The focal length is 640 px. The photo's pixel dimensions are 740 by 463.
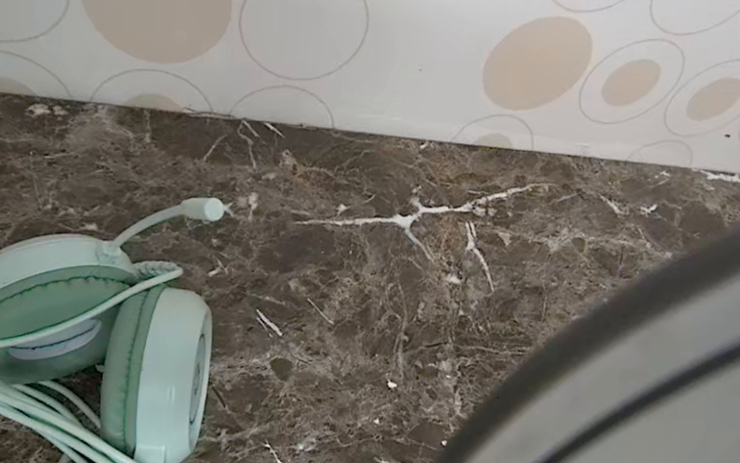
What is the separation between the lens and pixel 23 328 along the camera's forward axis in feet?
1.142

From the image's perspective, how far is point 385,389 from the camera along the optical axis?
1.601 feet

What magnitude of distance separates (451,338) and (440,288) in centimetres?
4.4

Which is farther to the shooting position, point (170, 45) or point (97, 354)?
point (170, 45)

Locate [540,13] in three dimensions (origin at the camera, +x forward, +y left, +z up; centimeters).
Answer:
(56.0, -14.8, 17.3)

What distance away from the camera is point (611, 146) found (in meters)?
0.717

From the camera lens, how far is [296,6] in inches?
20.33

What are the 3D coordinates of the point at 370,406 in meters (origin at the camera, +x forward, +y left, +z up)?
(0.477, -0.001, -0.124)

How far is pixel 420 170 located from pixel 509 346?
18.0 cm

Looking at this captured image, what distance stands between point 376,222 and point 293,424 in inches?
7.46

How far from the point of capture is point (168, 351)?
0.353m

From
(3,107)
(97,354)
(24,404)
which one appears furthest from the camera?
(3,107)

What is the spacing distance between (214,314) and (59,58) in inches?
8.85

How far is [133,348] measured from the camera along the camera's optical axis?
1.141ft

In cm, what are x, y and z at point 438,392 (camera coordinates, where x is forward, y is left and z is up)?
(50.1, -5.4, -12.0)

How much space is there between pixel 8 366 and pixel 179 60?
27.2cm

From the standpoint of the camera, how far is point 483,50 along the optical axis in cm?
58.1

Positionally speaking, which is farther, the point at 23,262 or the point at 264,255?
the point at 264,255

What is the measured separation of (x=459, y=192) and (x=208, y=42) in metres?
0.257

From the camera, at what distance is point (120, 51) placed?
52.3cm

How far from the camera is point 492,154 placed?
0.666 meters

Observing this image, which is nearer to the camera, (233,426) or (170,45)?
(233,426)

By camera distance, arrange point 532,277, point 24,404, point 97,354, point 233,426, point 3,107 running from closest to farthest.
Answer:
1. point 24,404
2. point 97,354
3. point 233,426
4. point 3,107
5. point 532,277
